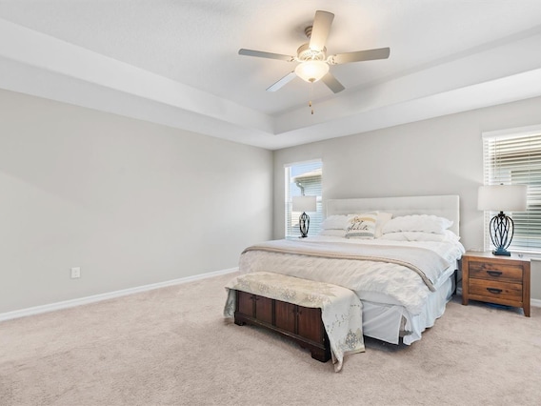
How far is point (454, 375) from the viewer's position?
195 cm

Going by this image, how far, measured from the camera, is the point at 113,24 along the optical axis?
2631 mm

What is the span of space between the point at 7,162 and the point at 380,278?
13.1ft

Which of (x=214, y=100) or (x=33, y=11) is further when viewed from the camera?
(x=214, y=100)

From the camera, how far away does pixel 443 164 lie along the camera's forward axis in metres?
4.04

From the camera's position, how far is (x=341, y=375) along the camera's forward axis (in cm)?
199

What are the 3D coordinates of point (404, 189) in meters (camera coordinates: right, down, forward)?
(2.07, -0.21, 4.43)

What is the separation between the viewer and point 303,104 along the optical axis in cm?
450

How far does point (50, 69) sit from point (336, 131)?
376cm

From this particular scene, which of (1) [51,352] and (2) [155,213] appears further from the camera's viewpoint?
(2) [155,213]

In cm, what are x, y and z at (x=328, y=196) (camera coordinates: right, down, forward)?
(108, -12, 540)

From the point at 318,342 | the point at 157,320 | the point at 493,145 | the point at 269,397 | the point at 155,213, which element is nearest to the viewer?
the point at 269,397

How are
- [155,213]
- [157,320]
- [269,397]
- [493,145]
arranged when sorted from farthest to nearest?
[155,213], [493,145], [157,320], [269,397]

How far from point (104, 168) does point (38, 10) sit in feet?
6.29

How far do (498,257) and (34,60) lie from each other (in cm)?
503

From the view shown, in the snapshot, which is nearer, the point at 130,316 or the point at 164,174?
the point at 130,316

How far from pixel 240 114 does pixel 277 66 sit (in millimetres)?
1318

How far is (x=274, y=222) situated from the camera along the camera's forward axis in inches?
251

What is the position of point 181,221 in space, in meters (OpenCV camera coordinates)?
(-1.44, 0.30, 4.79)

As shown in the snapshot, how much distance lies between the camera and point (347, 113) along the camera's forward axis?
13.5ft

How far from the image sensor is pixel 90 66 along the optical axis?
304 centimetres

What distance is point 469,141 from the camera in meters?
3.80

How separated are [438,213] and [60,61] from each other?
470cm
